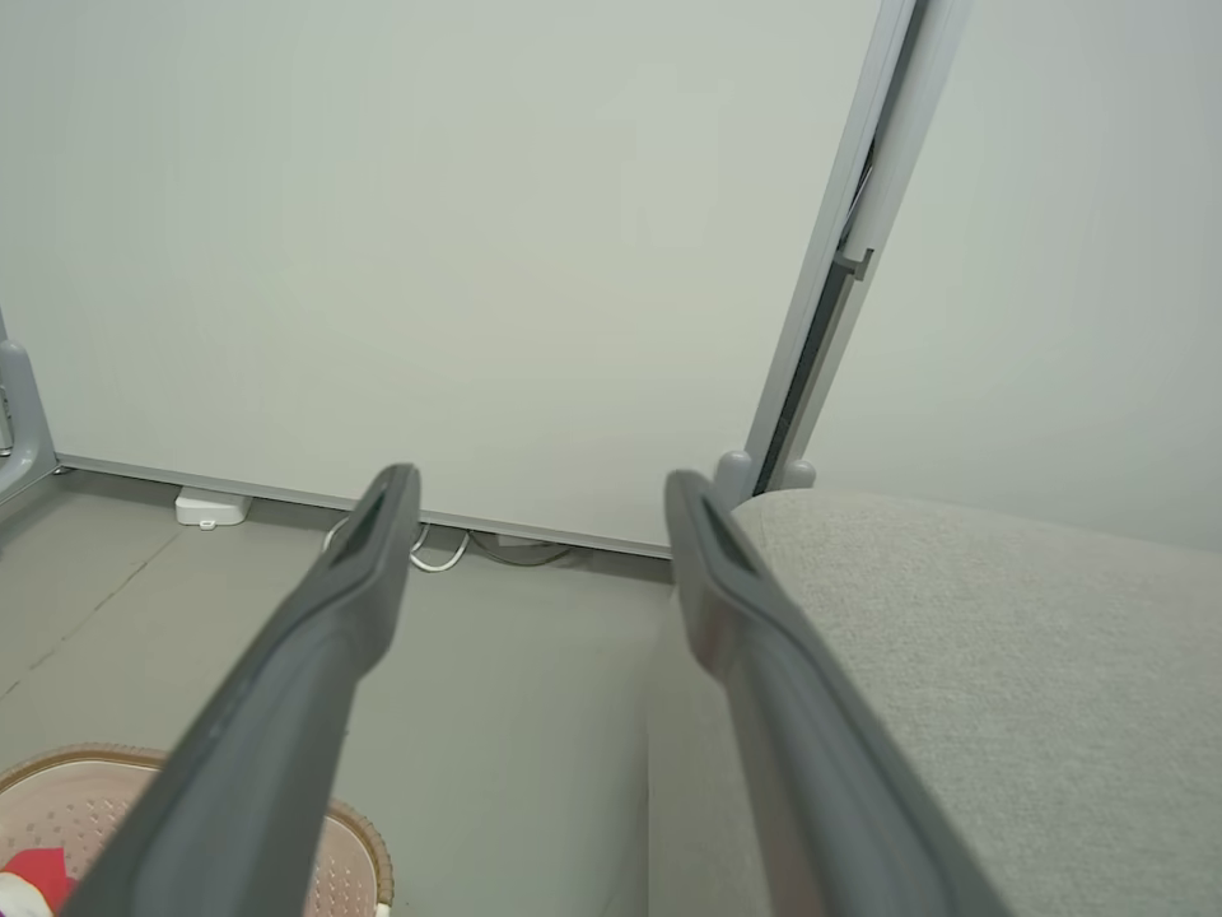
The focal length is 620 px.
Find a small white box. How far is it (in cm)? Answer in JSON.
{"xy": [204, 507], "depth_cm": 88.9}
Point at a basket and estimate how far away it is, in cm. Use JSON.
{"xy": [57, 800], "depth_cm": 42.4}
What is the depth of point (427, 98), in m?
0.61
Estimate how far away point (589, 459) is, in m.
0.80
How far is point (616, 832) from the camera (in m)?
0.58
